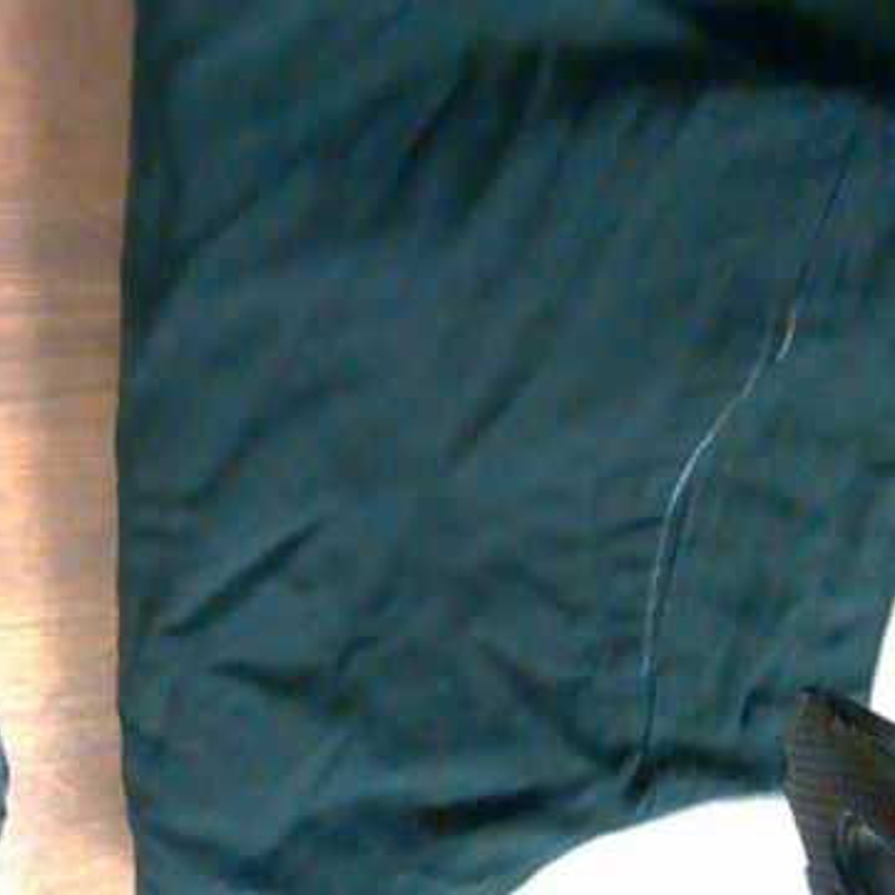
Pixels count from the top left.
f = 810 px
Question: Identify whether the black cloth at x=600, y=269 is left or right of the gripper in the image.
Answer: I'd say right.

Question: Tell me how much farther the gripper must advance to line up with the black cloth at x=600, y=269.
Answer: Close to 15.1 centimeters.

